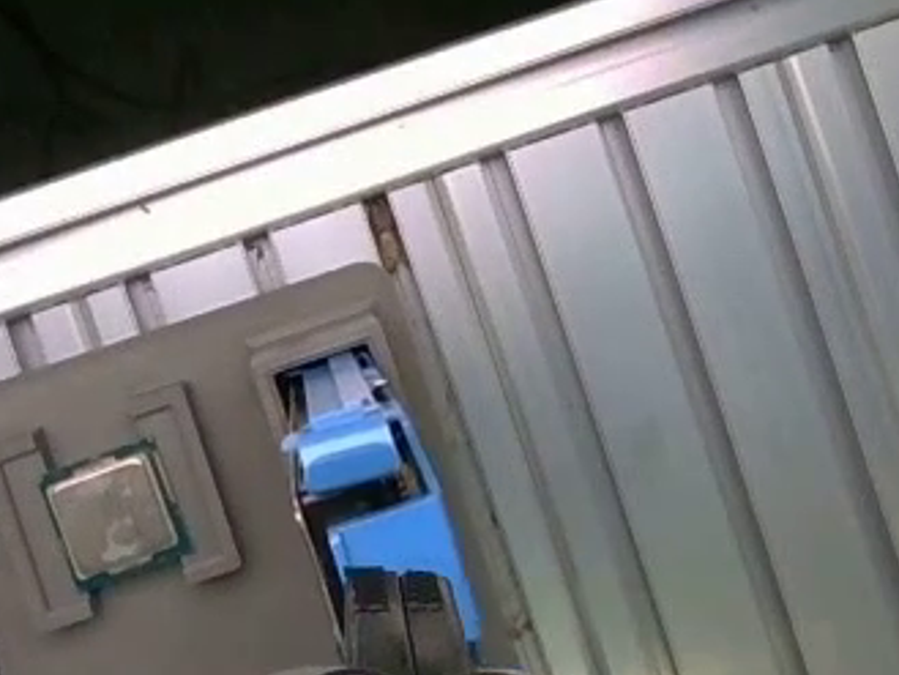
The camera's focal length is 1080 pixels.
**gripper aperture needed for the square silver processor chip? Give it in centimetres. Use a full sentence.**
The physical width of the square silver processor chip comes out to 3.2cm.

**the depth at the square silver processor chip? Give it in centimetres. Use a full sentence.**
The camera sees the square silver processor chip at a depth of 32.3cm.

